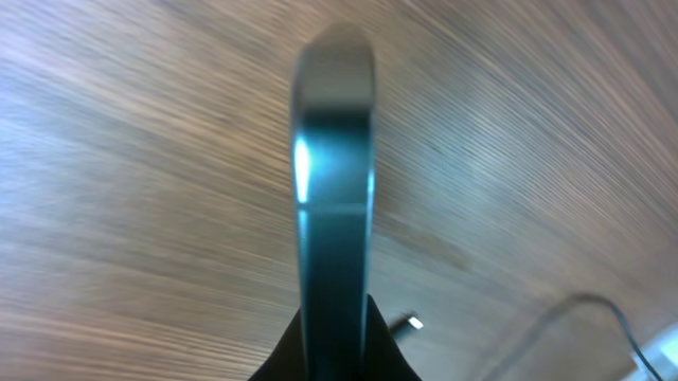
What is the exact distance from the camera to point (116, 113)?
14.6 centimetres

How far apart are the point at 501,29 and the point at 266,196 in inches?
5.64

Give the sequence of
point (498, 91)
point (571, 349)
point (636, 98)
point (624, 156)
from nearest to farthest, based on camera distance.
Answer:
point (498, 91) → point (636, 98) → point (624, 156) → point (571, 349)

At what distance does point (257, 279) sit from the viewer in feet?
0.697

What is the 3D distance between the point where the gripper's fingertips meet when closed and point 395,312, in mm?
180

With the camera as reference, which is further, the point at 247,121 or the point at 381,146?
the point at 381,146

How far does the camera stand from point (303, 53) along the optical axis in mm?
148

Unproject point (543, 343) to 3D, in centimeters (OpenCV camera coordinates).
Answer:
(20.4, 15.2, 34.0)

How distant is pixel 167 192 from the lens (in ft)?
0.556

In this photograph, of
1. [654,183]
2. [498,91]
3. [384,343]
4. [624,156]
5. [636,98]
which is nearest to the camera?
[384,343]

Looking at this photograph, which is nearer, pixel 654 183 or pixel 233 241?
pixel 233 241

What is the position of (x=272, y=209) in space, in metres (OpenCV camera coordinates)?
(-0.037, 0.009, 0.188)

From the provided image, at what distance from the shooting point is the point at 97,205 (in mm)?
165

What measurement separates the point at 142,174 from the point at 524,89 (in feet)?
0.656

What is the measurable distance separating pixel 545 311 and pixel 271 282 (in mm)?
251

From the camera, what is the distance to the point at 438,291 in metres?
0.257

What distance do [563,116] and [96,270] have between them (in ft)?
0.904

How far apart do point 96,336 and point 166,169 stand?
0.417 ft

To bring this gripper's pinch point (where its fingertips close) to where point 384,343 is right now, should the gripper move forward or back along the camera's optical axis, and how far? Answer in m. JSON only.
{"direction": "back", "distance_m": 0.030}

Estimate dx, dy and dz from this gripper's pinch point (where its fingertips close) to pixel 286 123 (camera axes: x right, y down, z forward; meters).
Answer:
(-0.024, -0.067, 0.070)

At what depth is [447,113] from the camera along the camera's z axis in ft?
0.594

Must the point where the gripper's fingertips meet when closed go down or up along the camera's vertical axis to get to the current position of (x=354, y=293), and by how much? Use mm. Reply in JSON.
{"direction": "up", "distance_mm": 18}

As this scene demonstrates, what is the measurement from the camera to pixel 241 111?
0.157 metres

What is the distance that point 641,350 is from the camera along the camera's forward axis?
403mm

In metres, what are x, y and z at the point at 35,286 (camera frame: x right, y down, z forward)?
(-0.162, 0.050, 0.181)

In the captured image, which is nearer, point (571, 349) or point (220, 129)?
point (220, 129)

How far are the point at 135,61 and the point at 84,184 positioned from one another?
2.55 inches
